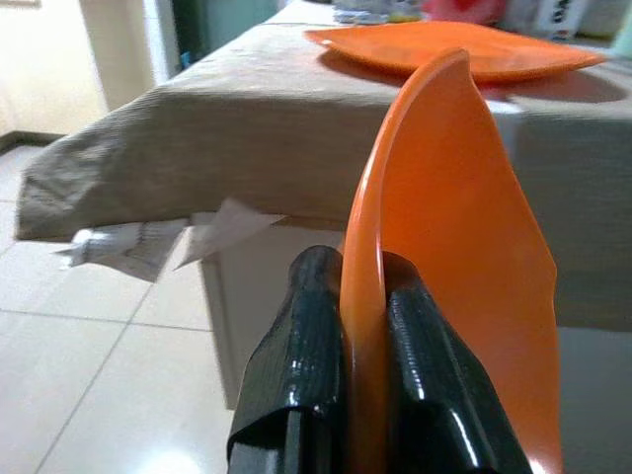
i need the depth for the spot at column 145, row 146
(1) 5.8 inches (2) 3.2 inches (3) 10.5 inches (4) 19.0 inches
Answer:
(3)
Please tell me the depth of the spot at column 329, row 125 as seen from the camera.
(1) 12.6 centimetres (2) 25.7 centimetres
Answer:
(2)
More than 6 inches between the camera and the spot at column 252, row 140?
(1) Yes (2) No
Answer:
(1)
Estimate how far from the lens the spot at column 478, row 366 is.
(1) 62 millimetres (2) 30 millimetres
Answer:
(1)
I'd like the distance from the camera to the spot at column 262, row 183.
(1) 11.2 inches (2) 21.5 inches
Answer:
(1)
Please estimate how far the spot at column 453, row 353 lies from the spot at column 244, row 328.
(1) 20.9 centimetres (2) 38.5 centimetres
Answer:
(2)
